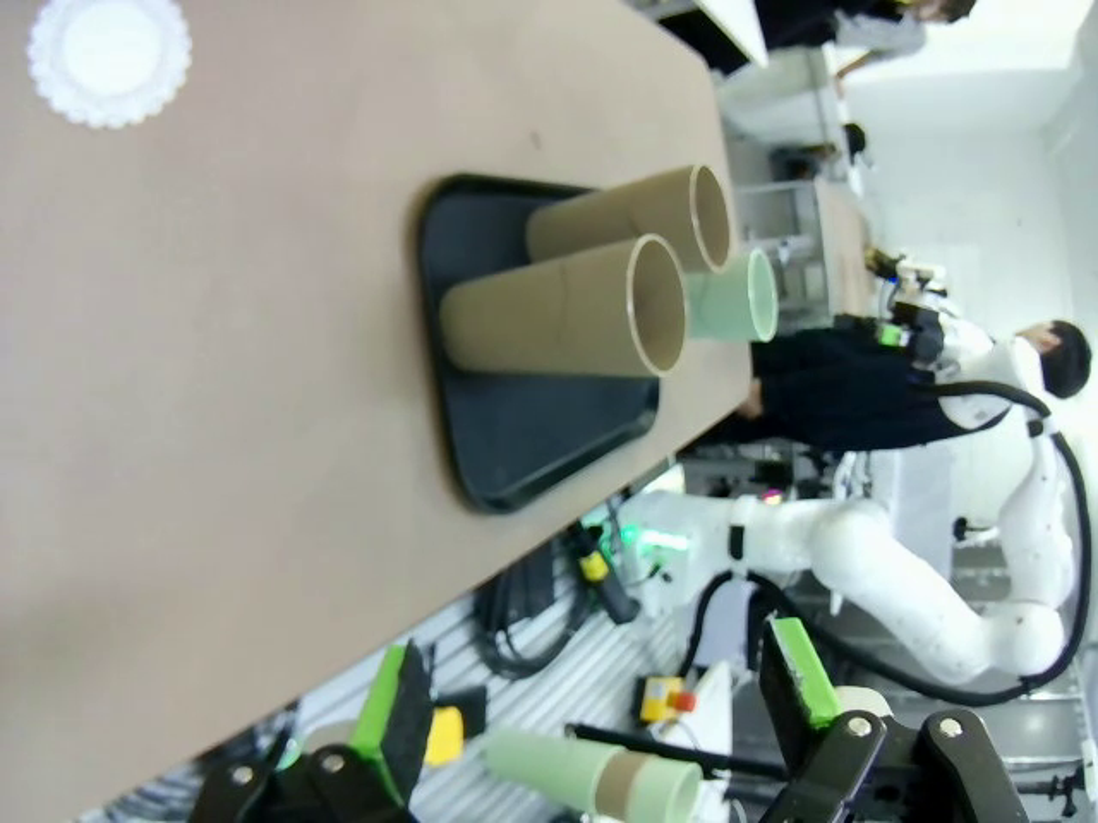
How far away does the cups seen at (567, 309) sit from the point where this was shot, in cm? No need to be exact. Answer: 37 centimetres
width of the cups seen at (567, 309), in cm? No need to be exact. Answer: 7 centimetres
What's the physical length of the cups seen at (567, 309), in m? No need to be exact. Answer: 0.17 metres
